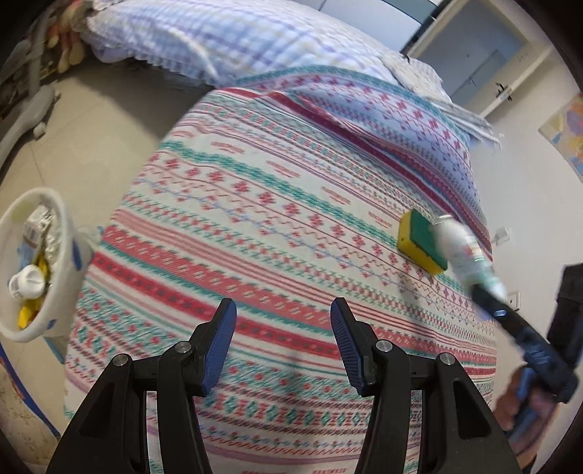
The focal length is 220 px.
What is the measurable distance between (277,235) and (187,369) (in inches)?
6.38

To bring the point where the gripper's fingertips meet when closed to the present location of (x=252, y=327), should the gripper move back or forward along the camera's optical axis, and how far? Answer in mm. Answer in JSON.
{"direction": "forward", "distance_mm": 44}

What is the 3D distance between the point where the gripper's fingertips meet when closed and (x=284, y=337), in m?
0.07

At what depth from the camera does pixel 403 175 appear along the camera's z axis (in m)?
0.34

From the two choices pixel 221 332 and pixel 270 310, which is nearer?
pixel 221 332

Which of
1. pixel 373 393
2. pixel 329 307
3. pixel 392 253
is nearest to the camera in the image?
pixel 373 393

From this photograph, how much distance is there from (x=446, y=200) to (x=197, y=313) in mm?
468

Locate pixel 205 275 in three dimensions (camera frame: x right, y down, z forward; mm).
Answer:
(-66, 24, 178)

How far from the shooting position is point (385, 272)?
248 millimetres

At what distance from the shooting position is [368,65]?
11.43 inches

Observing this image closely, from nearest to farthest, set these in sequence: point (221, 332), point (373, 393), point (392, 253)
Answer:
point (373, 393) < point (221, 332) < point (392, 253)

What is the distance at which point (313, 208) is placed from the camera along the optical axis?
0.24 meters

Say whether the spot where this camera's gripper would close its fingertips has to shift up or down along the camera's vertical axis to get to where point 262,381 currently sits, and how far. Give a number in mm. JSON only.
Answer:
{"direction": "down", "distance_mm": 76}

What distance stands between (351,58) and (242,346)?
467mm

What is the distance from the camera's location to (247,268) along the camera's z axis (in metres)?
0.19

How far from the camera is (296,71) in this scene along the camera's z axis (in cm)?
29.6

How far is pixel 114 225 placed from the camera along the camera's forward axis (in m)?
0.17

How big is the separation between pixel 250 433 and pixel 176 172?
0.26m

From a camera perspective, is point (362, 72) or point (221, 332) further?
point (362, 72)

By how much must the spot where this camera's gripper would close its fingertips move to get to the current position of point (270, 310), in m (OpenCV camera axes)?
(-0.012, 0.020, 0.055)

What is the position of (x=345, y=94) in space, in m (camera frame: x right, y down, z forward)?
(0.091, -0.228, 0.271)

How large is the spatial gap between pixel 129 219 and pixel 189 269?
8.2cm

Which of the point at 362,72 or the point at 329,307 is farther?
the point at 362,72

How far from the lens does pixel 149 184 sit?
0.640ft

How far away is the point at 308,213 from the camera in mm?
238

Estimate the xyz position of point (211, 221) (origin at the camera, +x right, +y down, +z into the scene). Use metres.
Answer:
(-0.068, -0.022, 0.197)

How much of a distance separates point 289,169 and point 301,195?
0.04m
